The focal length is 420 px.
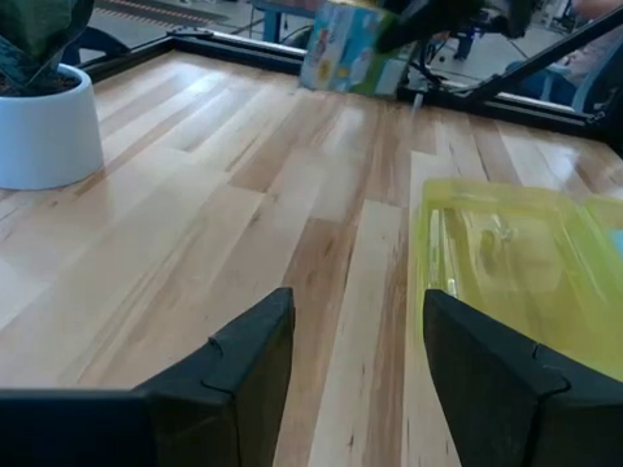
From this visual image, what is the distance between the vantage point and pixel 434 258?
33.3cm

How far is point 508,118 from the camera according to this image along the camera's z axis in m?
0.662

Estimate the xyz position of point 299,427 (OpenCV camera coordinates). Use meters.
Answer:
(-0.006, 0.094, 0.202)

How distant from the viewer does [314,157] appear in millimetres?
455

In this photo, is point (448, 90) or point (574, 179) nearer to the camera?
point (574, 179)

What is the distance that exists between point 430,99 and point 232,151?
0.375 meters

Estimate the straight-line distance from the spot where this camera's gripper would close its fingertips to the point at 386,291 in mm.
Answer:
190

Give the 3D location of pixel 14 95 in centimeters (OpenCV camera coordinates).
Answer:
(-21.9, -10.2, 31.7)

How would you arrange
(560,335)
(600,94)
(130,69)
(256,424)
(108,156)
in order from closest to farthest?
(256,424) → (560,335) → (108,156) → (130,69) → (600,94)

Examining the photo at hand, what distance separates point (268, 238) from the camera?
32.6 cm

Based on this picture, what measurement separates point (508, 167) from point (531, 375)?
505 millimetres

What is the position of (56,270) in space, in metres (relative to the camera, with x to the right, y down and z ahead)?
(-0.159, 0.023, 0.266)

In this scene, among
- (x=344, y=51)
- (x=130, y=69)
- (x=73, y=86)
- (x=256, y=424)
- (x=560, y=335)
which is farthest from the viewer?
(x=130, y=69)

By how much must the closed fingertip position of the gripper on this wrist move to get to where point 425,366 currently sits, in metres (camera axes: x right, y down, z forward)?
(0.052, 0.058, 0.134)

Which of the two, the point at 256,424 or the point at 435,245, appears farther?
the point at 435,245

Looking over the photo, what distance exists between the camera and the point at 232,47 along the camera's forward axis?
0.718 metres

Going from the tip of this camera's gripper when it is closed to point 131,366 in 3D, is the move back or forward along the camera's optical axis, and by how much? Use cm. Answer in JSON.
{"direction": "forward", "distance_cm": 10.9}

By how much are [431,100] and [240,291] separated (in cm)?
52.3

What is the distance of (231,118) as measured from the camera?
1.673ft

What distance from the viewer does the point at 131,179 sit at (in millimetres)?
368

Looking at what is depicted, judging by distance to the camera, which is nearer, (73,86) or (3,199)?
(3,199)

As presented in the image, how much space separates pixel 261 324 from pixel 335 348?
17.3 centimetres

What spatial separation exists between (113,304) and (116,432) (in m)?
0.239

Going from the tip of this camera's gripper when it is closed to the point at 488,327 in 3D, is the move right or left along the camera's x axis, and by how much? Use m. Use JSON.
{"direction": "right", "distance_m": 0.020}

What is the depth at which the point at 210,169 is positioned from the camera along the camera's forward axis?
1.324 feet

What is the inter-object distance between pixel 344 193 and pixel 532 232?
18.0cm

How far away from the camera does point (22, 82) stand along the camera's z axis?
0.319 meters
